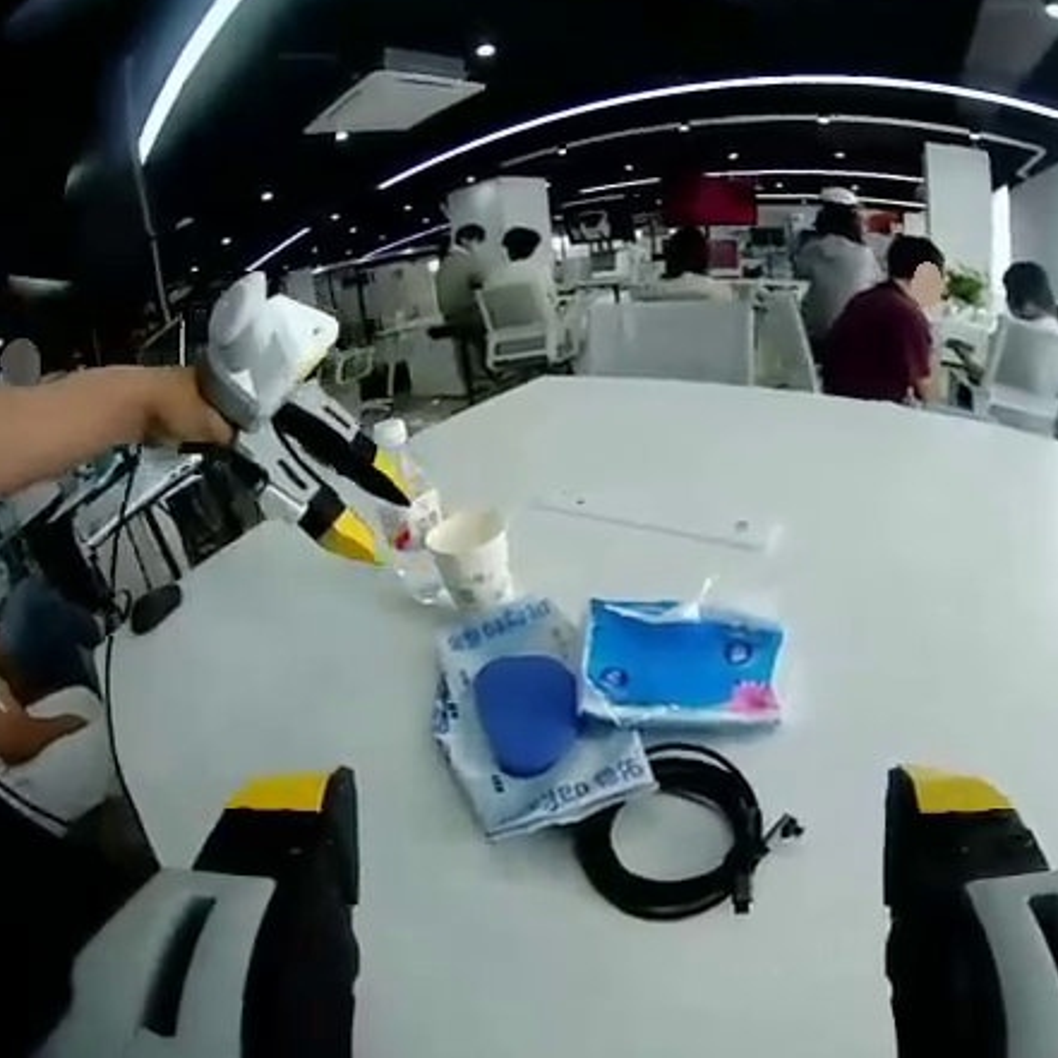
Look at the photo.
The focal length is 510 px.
Which object, the paper cup or the blue tissue pack at (665, 665), has more distance to the camera?
paper cup
need width of the blue tissue pack at (665, 665)
(in cm)
8.2
I'd like to know the width of the paper cup. (in cm)
6.0
